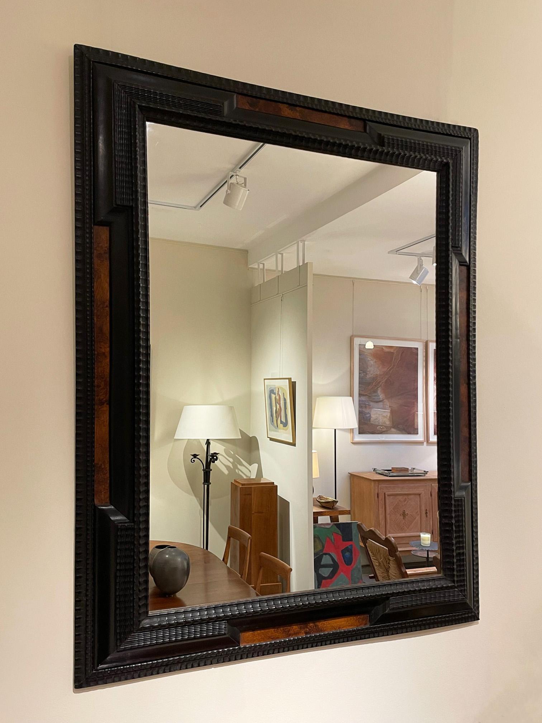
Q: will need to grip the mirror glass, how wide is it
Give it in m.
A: 0.57
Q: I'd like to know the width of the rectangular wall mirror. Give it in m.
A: 0.80
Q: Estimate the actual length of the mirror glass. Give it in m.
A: 0.90
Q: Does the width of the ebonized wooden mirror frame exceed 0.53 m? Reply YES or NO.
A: YES.
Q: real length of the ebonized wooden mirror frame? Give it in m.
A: 1.10
